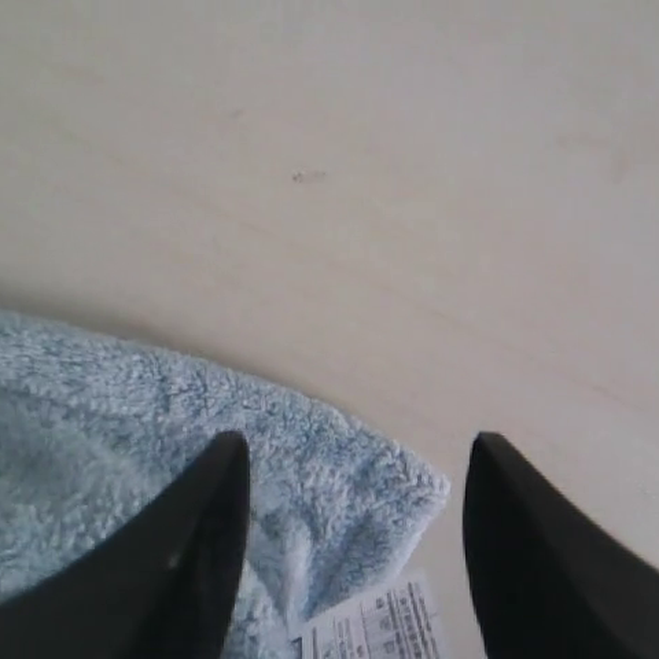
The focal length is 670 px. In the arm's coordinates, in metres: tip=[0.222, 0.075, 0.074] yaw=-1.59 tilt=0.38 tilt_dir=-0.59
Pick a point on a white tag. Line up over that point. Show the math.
White tag: at (391, 621)
Going straight down, the gripper lands at: (305, 404)
Gap right in the picture ≈ 0.025 m
Gap up in the picture ≈ -0.060 m
Picture right, in the arm's axes = (cos(yaw), sin(yaw)) = (cos(-1.59), sin(-1.59)) = (-0.019, -1.000)
Picture up, in the arm's axes = (-sin(yaw), cos(yaw)) = (1.000, -0.019)
Move = gap right · picture right + gap up · picture up = 0.025 · (-0.019, -1.000) + (-0.060) · (1.000, -0.019) = (-0.060, -0.024) m
Target = tip + move = (0.222, 0.075) + (-0.060, -0.024) = (0.162, 0.051) m
Distance to move = √((-0.060)² + (-0.024)²) = 0.065 m
Lined up before moving (within 0.02 m)? 0.065 ≥ 0.02, so no
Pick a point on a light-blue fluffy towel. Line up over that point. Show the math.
Light-blue fluffy towel: at (62, 426)
Going straight down, the gripper lands at: (305, 404)
Gap right in the picture ≈ -0.062 m
Gap up in the picture ≈ -0.003 m
Picture right, in the arm's axes = (cos(yaw), sin(yaw)) = (cos(-1.59), sin(-1.59)) = (-0.019, -1.000)
Picture up, in the arm's axes = (-sin(yaw), cos(yaw)) = (1.000, -0.019)
Move = gap right · picture right + gap up · picture up = -0.062 · (-0.019, -1.000) + (-0.003) · (1.000, -0.019) = (-0.002, 0.062) m
Target = tip + move = (0.222, 0.075) + (-0.002, 0.062) = (0.220, 0.137) m
Distance to move = √((-0.002)² + 0.062²) = 0.062 m
Lined up before moving (within 0.02 m)? 0.062 ≥ 0.02, so no
